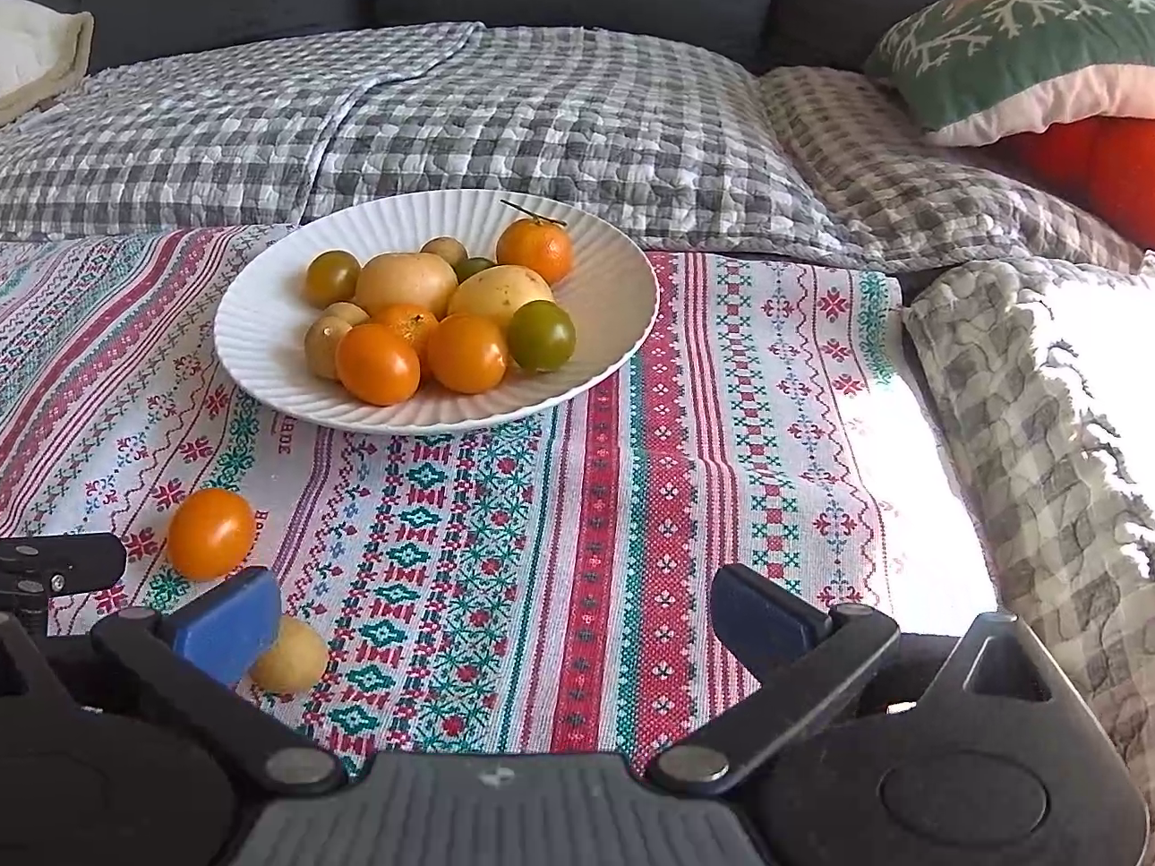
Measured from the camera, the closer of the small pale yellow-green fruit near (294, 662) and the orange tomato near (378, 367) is the small pale yellow-green fruit.
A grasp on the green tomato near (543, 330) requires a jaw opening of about 28 mm.
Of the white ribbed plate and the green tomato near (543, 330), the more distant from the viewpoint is the white ribbed plate.
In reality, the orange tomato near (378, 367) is 37 mm wide.
